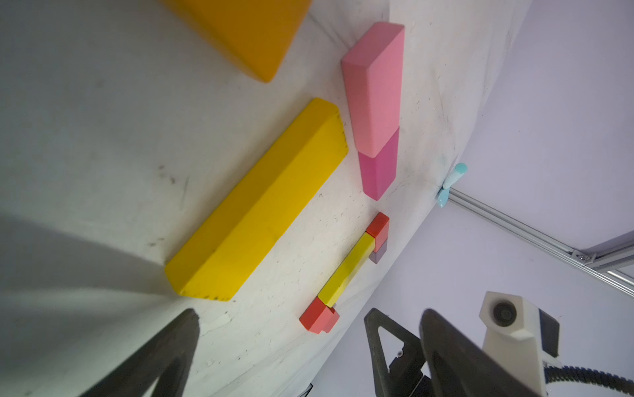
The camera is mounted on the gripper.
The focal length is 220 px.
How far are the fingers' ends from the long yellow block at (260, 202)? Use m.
0.053
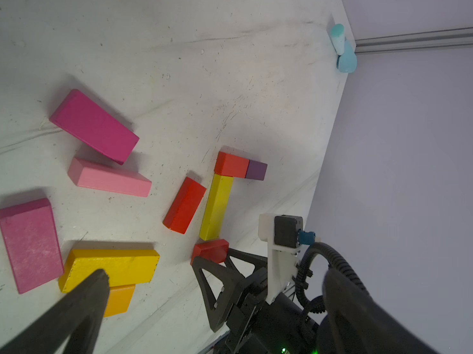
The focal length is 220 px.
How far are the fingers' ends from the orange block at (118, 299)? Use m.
0.180
